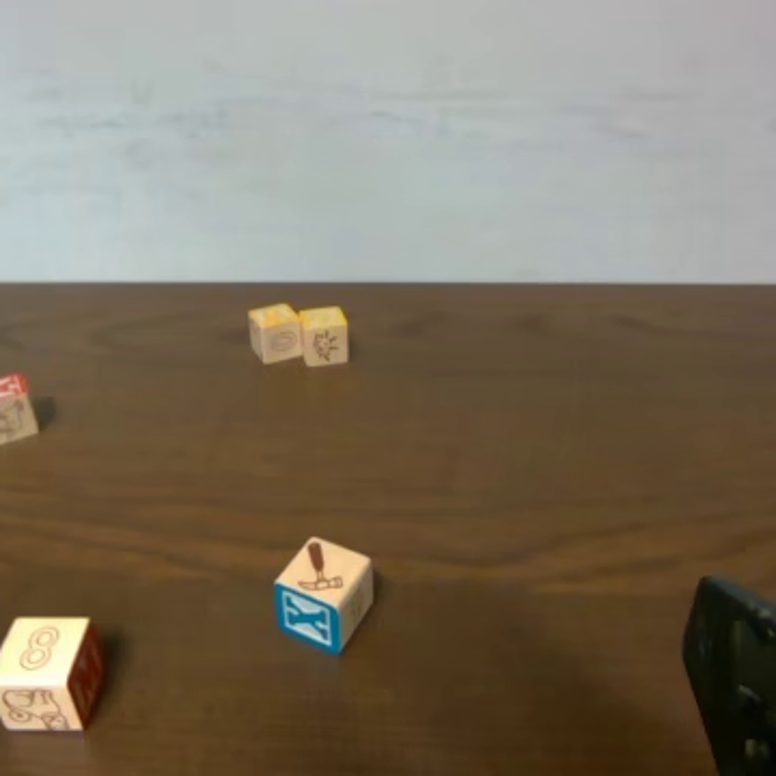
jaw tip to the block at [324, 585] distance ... 19.2 cm
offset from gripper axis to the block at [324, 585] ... left 0.2 cm, down 11.9 cm
